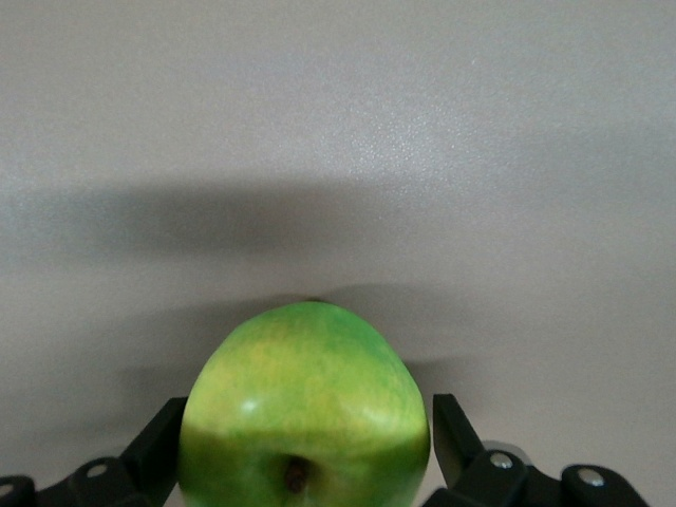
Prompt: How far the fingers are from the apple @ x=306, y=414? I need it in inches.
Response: Something like 2.2 inches.

